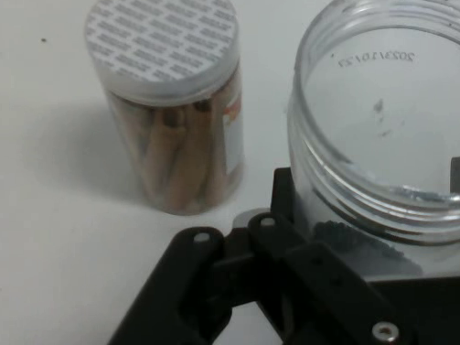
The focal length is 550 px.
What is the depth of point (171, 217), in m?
0.314
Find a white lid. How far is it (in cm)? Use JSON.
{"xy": [162, 31], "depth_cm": 23.2}
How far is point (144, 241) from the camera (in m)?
0.305
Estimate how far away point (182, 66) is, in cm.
22.3
